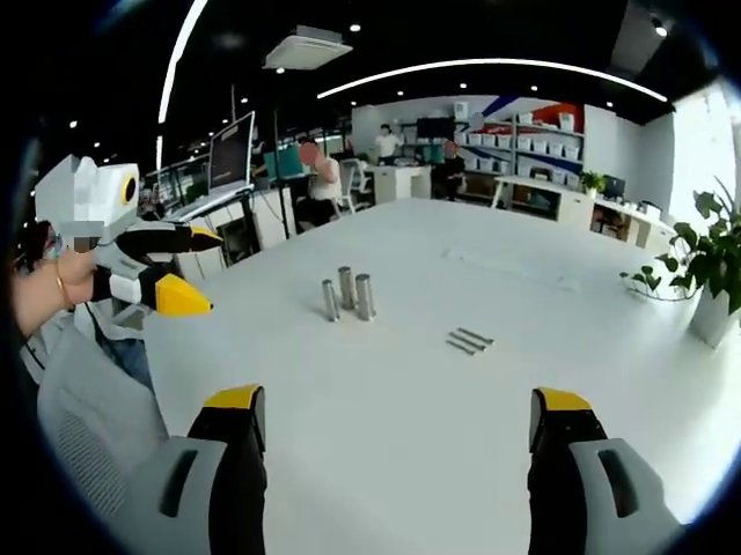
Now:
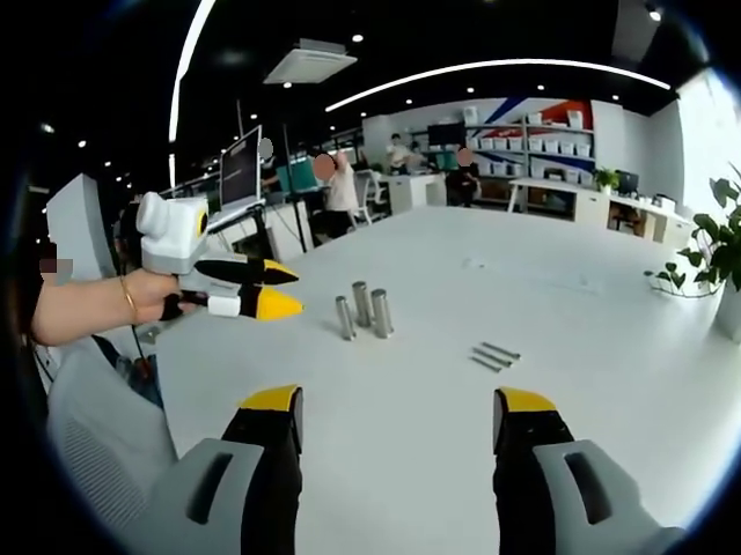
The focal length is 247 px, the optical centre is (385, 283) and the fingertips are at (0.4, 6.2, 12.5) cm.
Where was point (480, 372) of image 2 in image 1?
[456, 355]
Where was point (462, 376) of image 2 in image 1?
[440, 360]
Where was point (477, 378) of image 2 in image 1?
[454, 362]
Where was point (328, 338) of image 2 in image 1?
[313, 319]
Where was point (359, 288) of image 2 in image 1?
[344, 273]
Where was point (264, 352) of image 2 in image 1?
[252, 333]
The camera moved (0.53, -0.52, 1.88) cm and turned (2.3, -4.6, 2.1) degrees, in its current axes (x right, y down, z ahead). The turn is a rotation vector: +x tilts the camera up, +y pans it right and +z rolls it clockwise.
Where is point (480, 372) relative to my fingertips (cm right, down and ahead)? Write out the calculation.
In image 1: (456, 355)
Lens distortion: small
Corrected for the turn = (456, 355) rotated by (-2.3, 4.6, -2.1) degrees = (482, 365)
Shift in y = 365 - 372 = -7 px, too small to triangulate
Depth: about 24.6 cm
Right of the camera: about 10.5 cm
Down from the camera: about 9.8 cm
From the fingertips = (right, down, depth) - fingertips = (10.5, 9.8, 24.6) - (0.4, 6.2, 12.5) = (10.1, 3.6, 12.1) cm
Would closing now pinch that exact spot? no
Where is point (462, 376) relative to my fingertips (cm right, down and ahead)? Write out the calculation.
In image 1: (440, 360)
Lens distortion: small
Corrected for the turn = (440, 360) rotated by (-2.3, 4.6, -2.1) degrees = (465, 370)
Shift in y = 370 - 376 = -6 px, too small to triangulate
Depth: about 24.5 cm
Right of the camera: about 8.4 cm
Down from the camera: about 10.1 cm
From the fingertips = (right, down, depth) - fingertips = (8.4, 10.1, 24.5) - (0.4, 6.2, 12.5) = (8.0, 3.9, 12.0) cm
Would closing now pinch that exact spot? no
